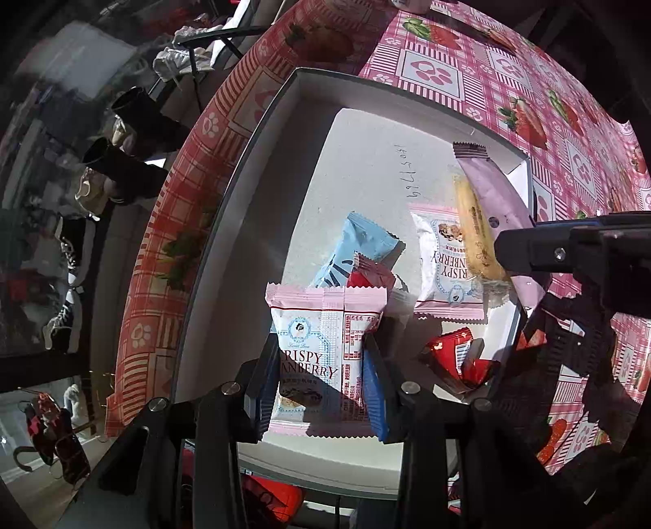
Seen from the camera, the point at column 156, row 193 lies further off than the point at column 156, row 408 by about 49cm.
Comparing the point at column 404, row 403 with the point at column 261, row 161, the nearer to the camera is the point at column 404, row 403.
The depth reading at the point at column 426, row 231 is 15cm.
